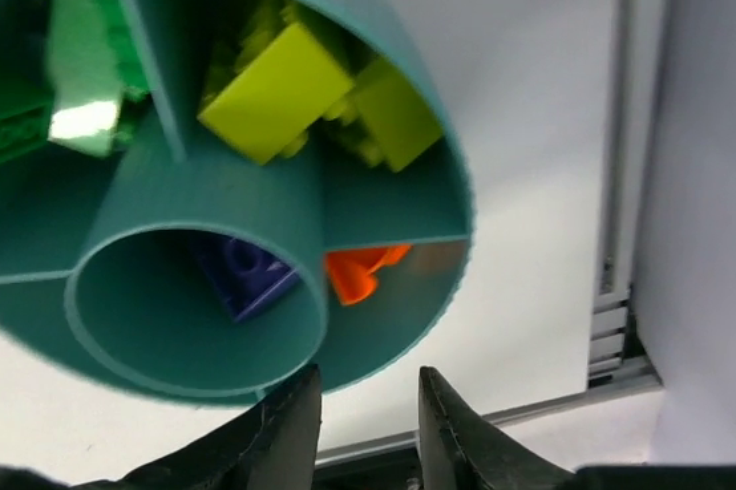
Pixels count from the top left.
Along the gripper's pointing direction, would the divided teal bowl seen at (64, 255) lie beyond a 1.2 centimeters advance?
yes
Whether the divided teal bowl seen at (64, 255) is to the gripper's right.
no
